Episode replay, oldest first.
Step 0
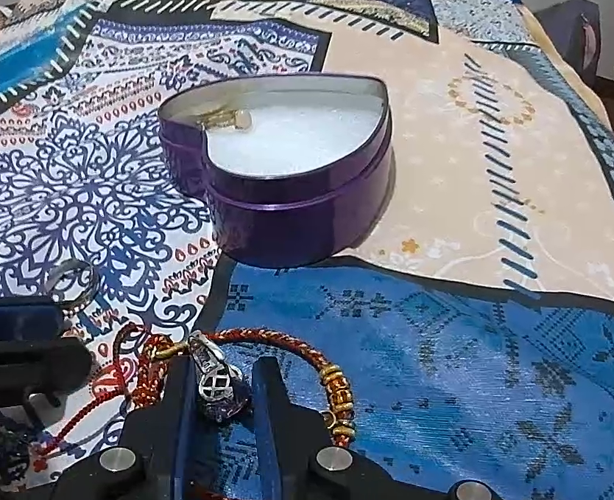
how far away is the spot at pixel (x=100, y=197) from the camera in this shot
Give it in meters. roughly 0.185 metres
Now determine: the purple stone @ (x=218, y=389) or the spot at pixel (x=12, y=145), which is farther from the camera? the spot at pixel (x=12, y=145)
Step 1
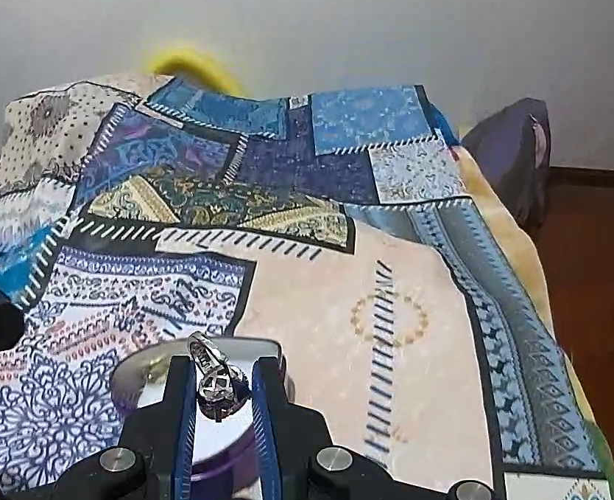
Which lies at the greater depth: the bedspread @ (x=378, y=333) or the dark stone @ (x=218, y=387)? the bedspread
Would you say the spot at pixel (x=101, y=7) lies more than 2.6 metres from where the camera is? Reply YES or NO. NO
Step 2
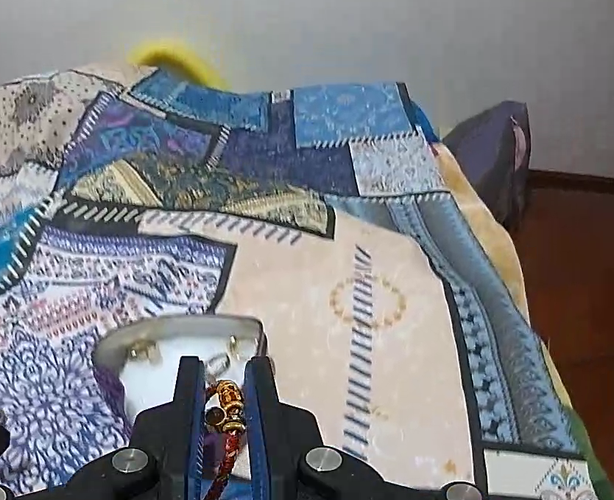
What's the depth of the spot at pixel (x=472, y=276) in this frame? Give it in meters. roughly 0.395 metres
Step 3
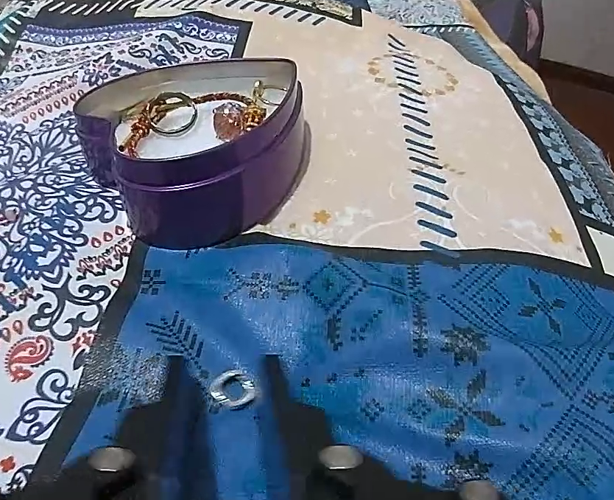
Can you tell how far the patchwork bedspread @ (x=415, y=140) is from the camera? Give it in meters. roughly 0.201 metres
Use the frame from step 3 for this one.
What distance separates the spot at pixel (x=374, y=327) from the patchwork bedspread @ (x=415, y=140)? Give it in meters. roughly 0.111 metres
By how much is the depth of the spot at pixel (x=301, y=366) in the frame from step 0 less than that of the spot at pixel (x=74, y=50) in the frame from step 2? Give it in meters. 1.168 metres
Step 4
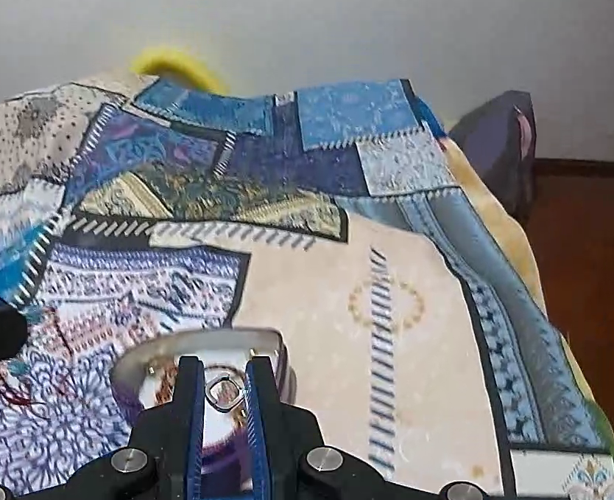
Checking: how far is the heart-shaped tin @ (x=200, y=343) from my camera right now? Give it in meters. roughly 0.260 metres
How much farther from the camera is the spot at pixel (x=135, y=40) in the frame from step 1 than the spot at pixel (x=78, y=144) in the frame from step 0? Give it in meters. 1.095 metres
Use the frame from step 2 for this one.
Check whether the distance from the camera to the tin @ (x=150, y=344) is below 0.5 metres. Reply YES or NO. YES
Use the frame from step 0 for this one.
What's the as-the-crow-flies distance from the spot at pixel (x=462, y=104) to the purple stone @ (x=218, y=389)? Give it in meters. roughly 0.202 metres
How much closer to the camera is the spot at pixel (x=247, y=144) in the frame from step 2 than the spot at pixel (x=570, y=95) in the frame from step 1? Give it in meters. 0.712 metres
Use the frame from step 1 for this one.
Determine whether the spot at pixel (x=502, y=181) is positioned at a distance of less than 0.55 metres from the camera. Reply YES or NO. NO
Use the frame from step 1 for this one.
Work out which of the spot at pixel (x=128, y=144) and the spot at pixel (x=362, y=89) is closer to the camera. the spot at pixel (x=128, y=144)
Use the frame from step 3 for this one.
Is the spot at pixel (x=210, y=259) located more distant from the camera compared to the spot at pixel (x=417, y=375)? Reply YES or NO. YES
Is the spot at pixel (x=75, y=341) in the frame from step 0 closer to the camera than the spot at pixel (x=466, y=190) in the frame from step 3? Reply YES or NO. YES
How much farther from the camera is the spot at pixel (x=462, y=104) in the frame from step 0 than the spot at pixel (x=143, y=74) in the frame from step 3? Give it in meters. 0.039 metres
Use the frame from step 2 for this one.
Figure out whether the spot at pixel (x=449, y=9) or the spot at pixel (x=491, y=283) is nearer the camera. the spot at pixel (x=491, y=283)
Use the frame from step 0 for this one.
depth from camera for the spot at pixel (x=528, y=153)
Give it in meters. roughly 0.206 metres
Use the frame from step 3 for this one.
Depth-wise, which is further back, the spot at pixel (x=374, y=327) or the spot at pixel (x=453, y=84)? the spot at pixel (x=453, y=84)
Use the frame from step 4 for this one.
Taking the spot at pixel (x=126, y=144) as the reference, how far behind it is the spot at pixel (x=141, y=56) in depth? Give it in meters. roughly 0.734 metres
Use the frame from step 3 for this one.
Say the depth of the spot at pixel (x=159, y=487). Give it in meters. roughly 0.068 metres
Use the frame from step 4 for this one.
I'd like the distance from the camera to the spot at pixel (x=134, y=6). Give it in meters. roughly 1.227 metres
